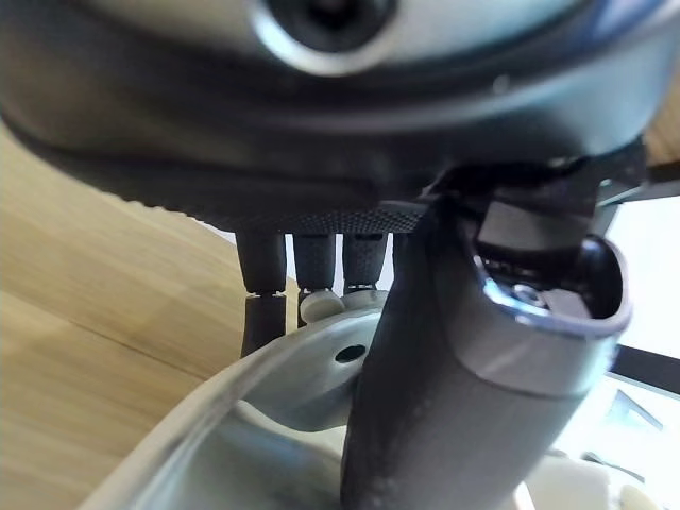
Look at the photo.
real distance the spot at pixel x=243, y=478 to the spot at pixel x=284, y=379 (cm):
2.8
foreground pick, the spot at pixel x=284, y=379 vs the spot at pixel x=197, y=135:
spot at pixel x=197, y=135
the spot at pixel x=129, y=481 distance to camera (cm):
7.0
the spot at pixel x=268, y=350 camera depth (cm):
10.2
